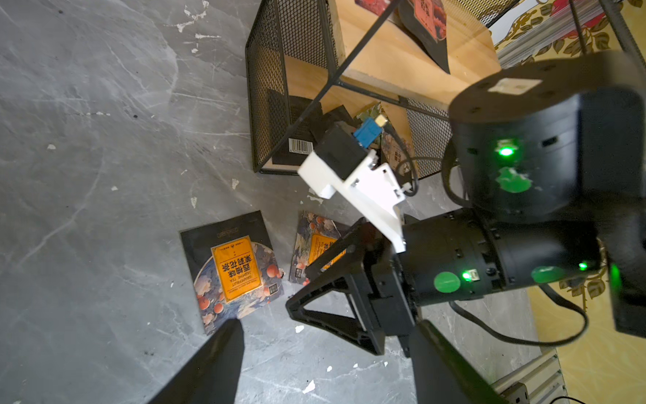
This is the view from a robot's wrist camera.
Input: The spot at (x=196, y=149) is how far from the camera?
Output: 25.2 centimetres.
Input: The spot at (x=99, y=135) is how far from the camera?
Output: 21.0 centimetres.
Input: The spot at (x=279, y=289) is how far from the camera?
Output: 26.9 centimetres.
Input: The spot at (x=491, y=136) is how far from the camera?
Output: 9.8 centimetres.
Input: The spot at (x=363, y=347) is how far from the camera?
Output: 15.6 centimetres.
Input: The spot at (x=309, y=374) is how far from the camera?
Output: 26.6 centimetres.
